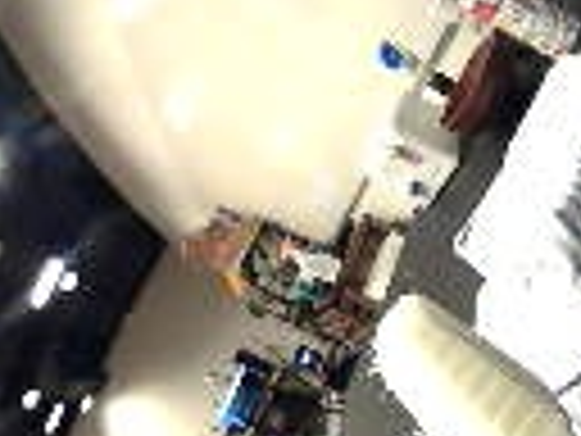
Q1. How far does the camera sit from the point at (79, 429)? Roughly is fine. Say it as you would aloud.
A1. Seventeen feet

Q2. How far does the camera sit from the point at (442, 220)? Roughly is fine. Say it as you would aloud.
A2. Two feet

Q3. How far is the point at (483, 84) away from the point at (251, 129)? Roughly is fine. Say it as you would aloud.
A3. Four feet

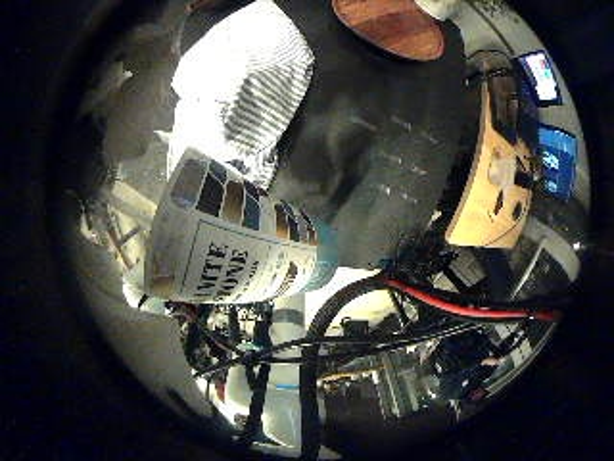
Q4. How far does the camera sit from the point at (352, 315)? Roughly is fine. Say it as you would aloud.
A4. Five feet

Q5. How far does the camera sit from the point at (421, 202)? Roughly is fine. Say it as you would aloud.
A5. One foot

